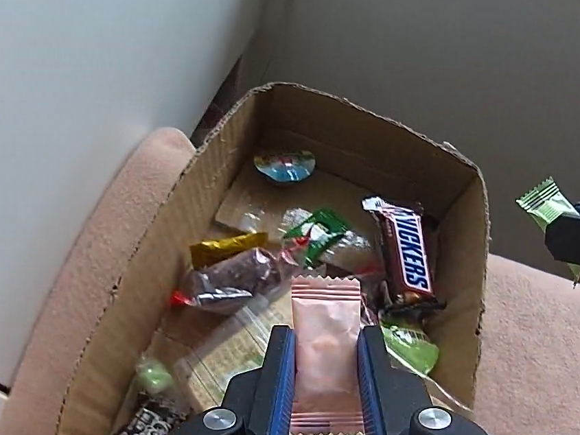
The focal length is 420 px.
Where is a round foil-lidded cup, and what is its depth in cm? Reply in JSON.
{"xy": [285, 167], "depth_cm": 27.8}
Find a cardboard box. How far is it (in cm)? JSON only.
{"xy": [129, 296], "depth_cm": 18.1}
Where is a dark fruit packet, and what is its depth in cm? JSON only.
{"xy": [235, 285], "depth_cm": 20.6}
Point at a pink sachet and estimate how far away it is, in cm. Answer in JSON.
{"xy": [325, 323], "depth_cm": 12.4}
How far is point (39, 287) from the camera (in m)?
0.209
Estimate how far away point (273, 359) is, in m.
0.100
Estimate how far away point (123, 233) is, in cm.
24.9
